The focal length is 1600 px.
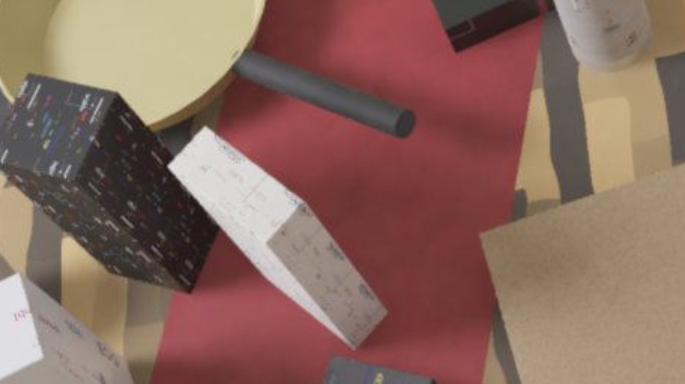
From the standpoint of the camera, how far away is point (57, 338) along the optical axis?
1.059 m

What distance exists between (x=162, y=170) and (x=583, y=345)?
0.316 metres

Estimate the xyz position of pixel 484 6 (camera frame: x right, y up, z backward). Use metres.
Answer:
(0.105, 0.138, -1.185)

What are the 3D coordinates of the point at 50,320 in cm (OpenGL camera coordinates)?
(-19.1, -8.4, -106.2)

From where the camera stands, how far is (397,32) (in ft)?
4.080

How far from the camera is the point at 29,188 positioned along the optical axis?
42.93 inches

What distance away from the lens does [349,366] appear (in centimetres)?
109.8

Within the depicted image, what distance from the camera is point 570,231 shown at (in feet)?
3.542

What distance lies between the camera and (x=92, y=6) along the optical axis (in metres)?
1.346

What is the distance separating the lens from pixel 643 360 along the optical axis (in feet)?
3.356

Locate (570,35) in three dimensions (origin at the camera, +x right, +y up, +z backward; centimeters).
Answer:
(16.4, 11.3, -114.7)

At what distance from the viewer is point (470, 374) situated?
3.600 feet

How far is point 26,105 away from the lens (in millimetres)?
1072
